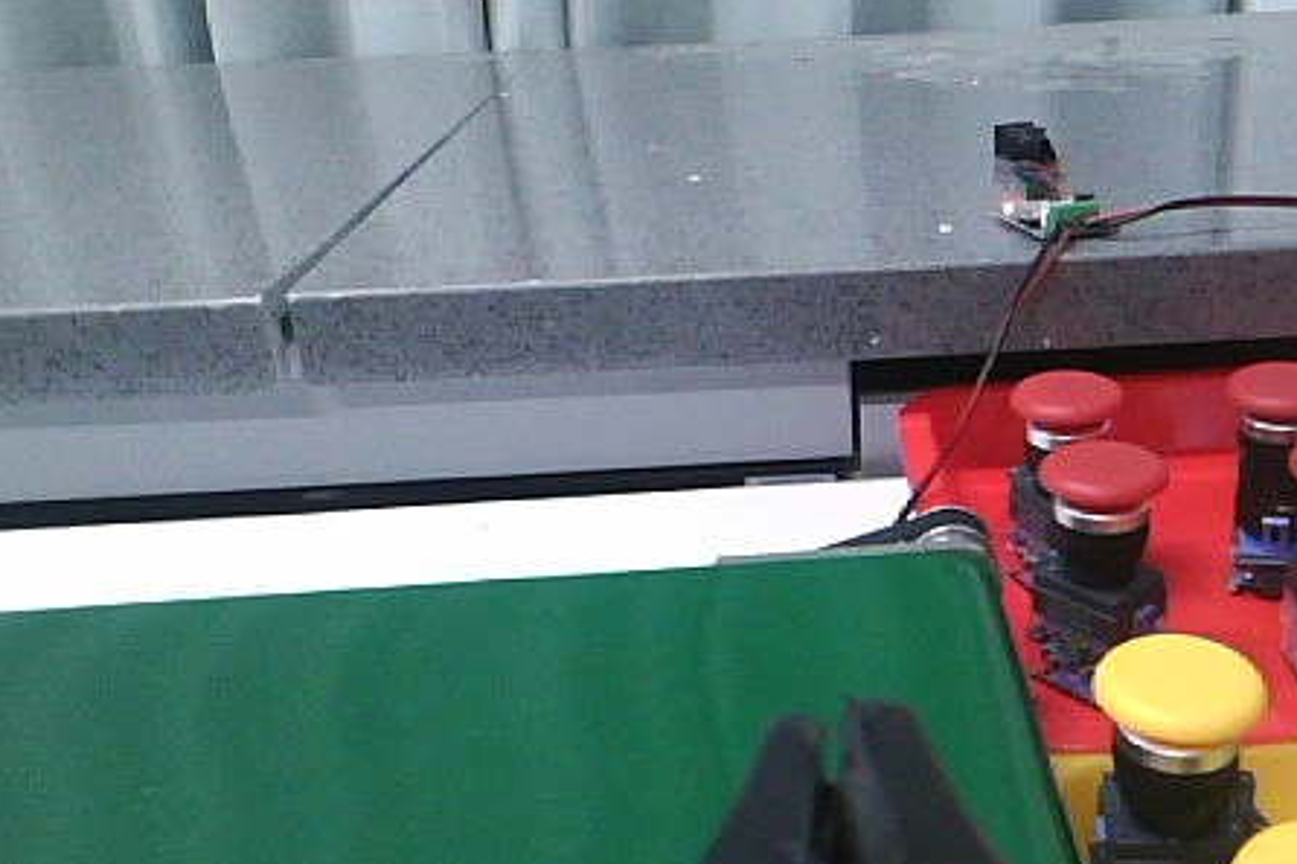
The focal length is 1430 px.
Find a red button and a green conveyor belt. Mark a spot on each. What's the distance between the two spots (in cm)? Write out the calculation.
Red button: pixel (1100, 478), depth ~ 42.0 cm
Green conveyor belt: pixel (420, 786), depth ~ 31.7 cm
Difference in the image plane ~ 18.2 cm
Depth difference = 42.0 - 31.7 = 10.3 cm
Distance = sqrt(difference in the image plane**2 + depth difference**2) = sqrt(18.2**2 + 10.3**2) = 20.9 cm
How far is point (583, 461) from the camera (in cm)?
60.6
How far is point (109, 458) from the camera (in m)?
0.596
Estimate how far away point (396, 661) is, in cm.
36.3
